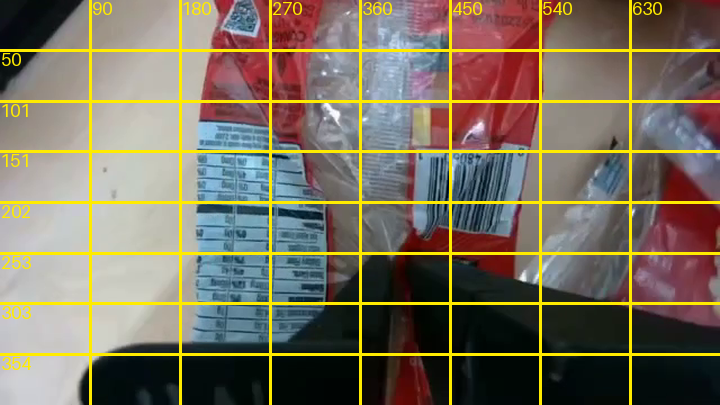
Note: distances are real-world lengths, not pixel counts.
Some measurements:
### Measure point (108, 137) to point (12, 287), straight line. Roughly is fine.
I'd say 2 inches.

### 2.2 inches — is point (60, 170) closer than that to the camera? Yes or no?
no

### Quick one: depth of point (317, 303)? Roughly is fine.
I'd estimate 4 inches.

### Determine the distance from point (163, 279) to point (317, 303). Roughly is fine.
Just about 2 inches.

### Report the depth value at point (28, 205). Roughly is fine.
Roughly 4 inches.

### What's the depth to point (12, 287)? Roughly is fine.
It's roughly 4 inches from the lens.

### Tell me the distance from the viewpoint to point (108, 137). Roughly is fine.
That's 4 inches.

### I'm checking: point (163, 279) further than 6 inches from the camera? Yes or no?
no

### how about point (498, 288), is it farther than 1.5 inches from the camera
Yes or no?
yes

